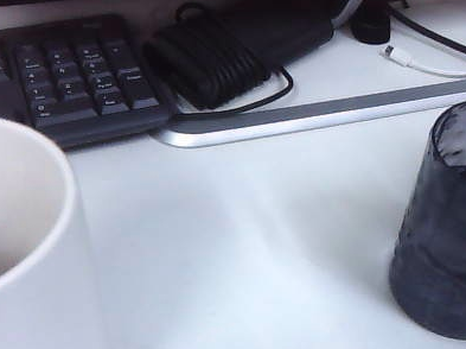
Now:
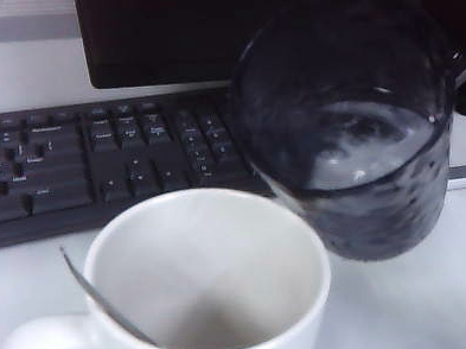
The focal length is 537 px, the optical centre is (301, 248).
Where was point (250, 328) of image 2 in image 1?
hidden
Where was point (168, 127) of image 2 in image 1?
[8, 64]
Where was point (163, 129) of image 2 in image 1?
[0, 67]
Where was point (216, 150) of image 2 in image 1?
[61, 87]
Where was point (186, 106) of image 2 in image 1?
[33, 40]
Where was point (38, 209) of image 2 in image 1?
out of view
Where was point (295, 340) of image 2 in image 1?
[3, 295]
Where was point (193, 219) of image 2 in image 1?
out of view
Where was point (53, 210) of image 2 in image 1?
out of view
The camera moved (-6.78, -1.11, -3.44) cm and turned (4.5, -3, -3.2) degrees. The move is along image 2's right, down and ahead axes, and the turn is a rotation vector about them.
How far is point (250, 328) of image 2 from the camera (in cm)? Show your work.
Match in image 1: hidden, so can't triangulate
Depth ≈ 25.7 cm
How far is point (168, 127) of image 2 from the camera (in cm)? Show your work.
Match in image 1: (8, 64)
Lens distortion: small
Without the rotation = (8, 64) rotated by (-4.5, 3, 3.2) degrees = (59, 100)
Shift in x = 59 - 168 = -109 px
Pixels from centre = 59 - 301 = -242 px
Depth = (focal length × move right - pixels from centre × move ahead) / shift = (537 × (-6.78) - (-242) × (-3.44)) / (-109) = (-3640.86 - 832.48) / (-109) = -4473.34 / (-109) = 41.0 cm
